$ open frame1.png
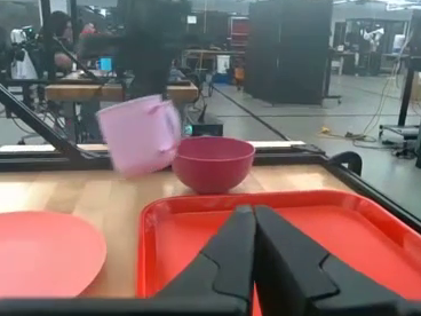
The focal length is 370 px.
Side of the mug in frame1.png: left.
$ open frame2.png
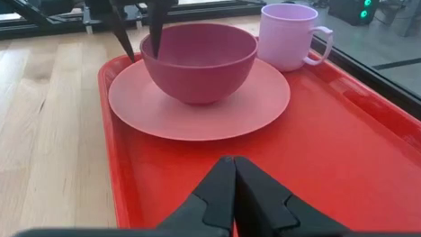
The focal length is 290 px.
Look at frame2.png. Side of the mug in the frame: right.
